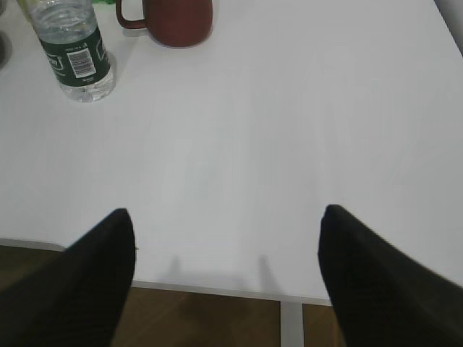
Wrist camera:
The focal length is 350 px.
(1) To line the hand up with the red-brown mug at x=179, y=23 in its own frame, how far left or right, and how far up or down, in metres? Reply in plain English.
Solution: In the gripper frame, pointing the fingers straight at the red-brown mug at x=179, y=23 calls for a shift of 0.047 m to the left and 0.049 m up.
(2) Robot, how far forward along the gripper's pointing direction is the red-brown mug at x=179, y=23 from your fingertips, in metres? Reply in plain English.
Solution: Projected onto the approach axis, the distance from the fingertips to the red-brown mug at x=179, y=23 comes to 0.302 m.
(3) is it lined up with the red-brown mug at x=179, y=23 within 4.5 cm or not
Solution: Nope
